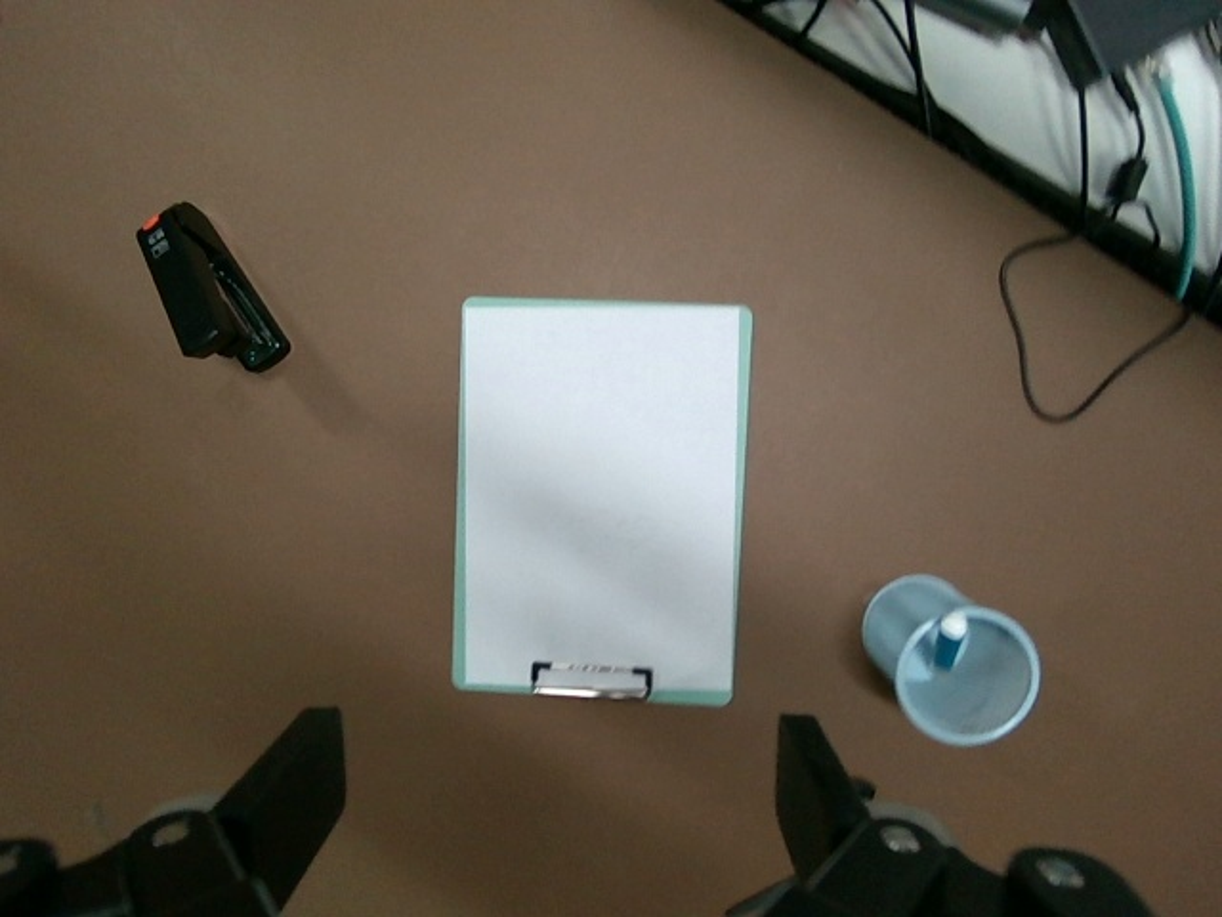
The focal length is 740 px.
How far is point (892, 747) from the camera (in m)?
0.57
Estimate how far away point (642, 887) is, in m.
0.59
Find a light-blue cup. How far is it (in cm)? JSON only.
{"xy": [969, 702], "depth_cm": 50.9}
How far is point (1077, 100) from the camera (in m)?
0.54
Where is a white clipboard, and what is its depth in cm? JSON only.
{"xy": [604, 409], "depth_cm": 56.9}
